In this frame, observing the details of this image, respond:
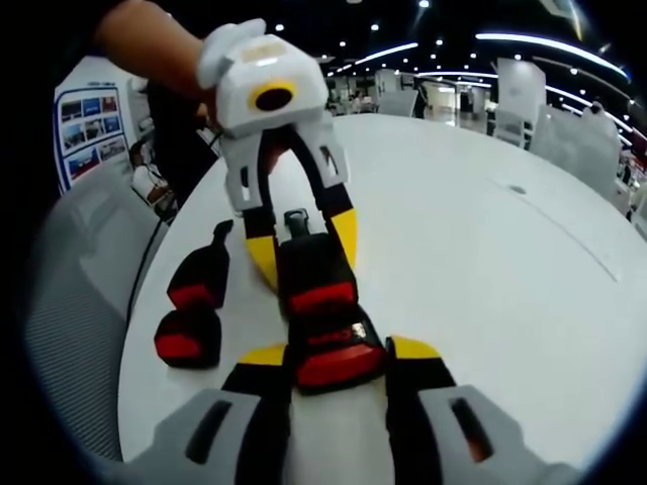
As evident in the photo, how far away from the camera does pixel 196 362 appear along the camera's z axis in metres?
0.108

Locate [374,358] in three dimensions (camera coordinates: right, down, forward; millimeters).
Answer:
(22, 56, 96)

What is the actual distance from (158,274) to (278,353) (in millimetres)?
234

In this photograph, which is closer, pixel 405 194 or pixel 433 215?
pixel 433 215

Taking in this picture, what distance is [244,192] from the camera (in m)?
0.145

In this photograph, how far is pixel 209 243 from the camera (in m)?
0.247

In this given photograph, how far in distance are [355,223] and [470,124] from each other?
19.371 feet

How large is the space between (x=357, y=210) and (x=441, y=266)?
126 millimetres

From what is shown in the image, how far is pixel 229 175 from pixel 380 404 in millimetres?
182

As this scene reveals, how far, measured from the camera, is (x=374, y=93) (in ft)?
15.577

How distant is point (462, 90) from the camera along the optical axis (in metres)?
3.632

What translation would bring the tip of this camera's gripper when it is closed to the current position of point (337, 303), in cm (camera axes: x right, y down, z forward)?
(0.0, -2.8, 0.2)

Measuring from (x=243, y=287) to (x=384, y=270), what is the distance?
0.126 meters

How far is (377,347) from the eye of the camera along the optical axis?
0.320ft

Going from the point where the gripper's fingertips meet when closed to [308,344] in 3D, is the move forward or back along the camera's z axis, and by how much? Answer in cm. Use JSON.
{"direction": "back", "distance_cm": 2.6}

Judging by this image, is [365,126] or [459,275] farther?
[365,126]

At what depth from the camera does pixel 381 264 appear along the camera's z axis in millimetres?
183

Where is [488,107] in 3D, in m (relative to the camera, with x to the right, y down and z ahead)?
(3.956, -3.511, 3.337)

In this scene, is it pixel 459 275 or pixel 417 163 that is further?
pixel 417 163

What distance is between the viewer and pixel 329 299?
130mm

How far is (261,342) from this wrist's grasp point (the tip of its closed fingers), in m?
0.055

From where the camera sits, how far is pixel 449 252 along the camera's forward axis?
0.597 feet

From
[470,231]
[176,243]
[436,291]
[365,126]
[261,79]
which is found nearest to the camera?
[261,79]

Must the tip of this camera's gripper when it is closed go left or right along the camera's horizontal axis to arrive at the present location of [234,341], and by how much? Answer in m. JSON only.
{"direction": "left", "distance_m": 0.076}

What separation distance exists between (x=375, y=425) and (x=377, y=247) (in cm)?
15.4

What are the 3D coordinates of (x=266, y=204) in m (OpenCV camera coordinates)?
(-0.048, -0.032, 0.152)

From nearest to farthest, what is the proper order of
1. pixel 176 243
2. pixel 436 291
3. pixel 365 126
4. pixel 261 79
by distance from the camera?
1. pixel 261 79
2. pixel 436 291
3. pixel 176 243
4. pixel 365 126
